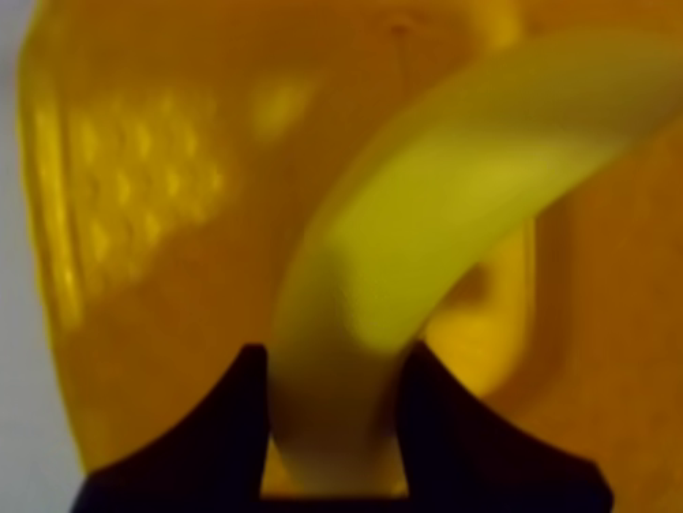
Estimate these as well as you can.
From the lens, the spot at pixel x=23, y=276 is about 0.267 metres away.
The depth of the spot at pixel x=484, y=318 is 0.211 metres.
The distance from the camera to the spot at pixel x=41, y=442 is 0.291 metres.
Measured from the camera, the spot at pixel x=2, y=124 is 0.252 metres away.
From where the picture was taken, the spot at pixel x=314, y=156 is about 0.194 metres away.
